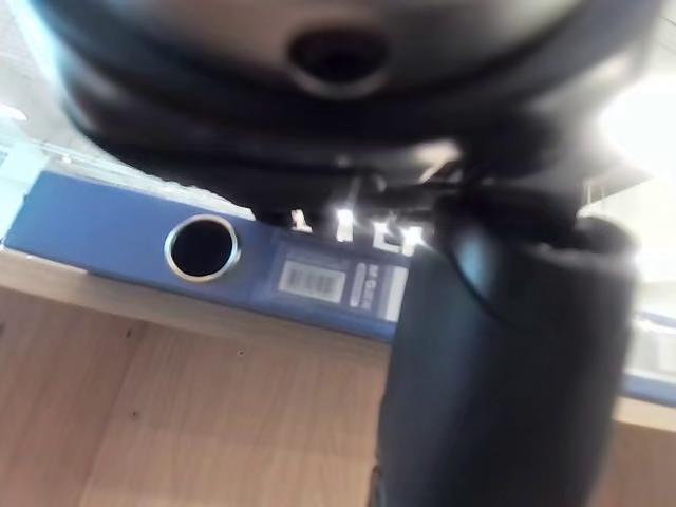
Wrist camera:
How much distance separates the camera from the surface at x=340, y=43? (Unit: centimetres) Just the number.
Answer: 4.3
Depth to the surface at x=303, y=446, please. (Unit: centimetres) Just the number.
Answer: 33.2
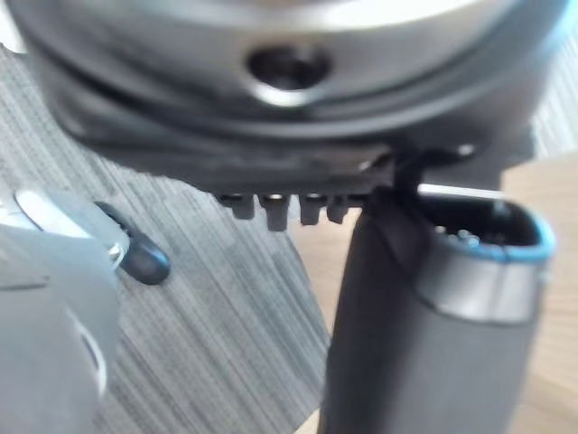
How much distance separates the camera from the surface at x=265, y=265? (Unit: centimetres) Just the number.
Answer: 63.5
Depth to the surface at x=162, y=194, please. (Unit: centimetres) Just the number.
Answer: 55.7
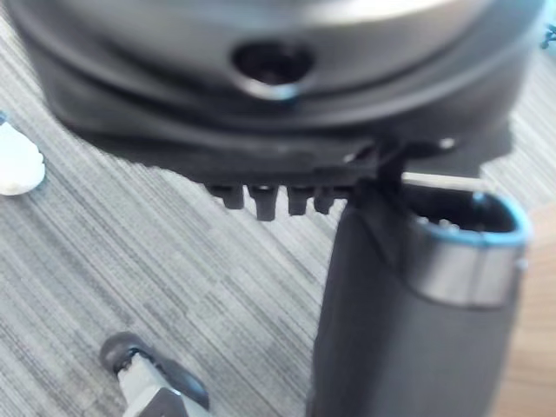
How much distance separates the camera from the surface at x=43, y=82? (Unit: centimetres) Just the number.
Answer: 4.2
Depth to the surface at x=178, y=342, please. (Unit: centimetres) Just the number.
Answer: 44.8
